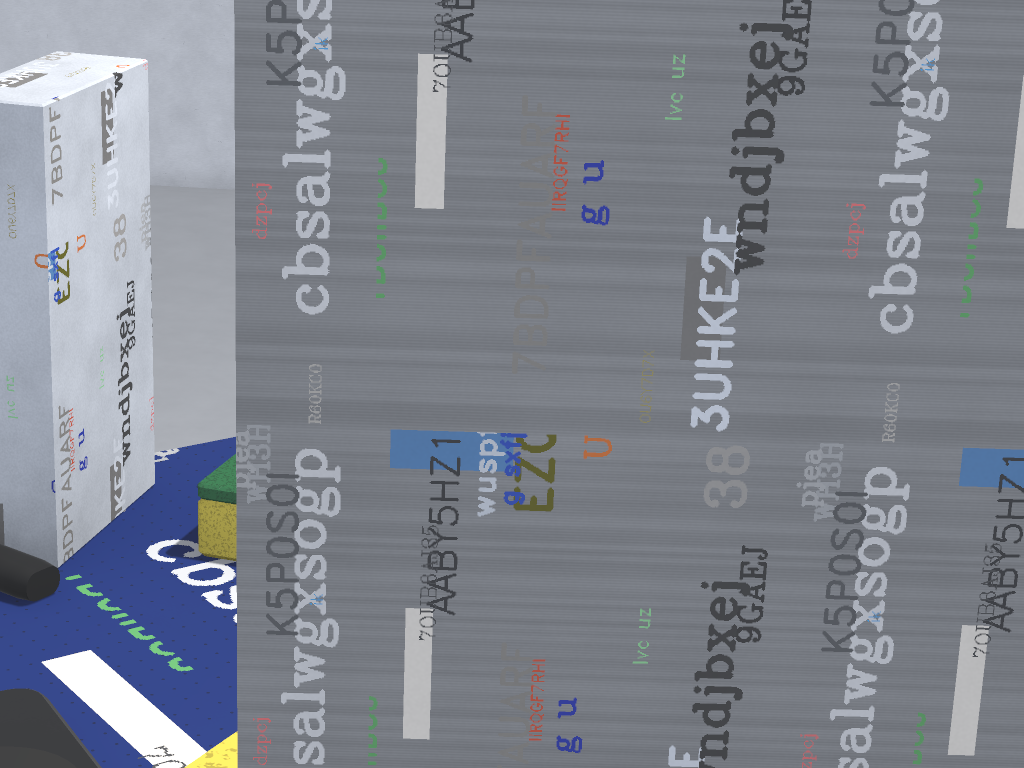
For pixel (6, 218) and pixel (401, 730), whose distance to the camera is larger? Pixel (6, 218)
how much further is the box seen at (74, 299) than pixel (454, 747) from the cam About 36.7 cm
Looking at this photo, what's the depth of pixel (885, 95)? About 40.3 cm
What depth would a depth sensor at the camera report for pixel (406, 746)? About 44.5 cm
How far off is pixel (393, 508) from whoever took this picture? About 42.9 cm
